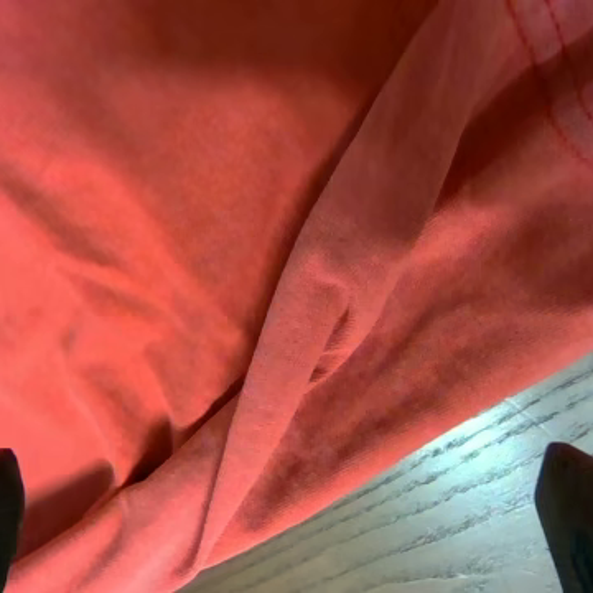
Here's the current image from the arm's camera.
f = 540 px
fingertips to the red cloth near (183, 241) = 1 in left, then 1 in up, then 3 in forward
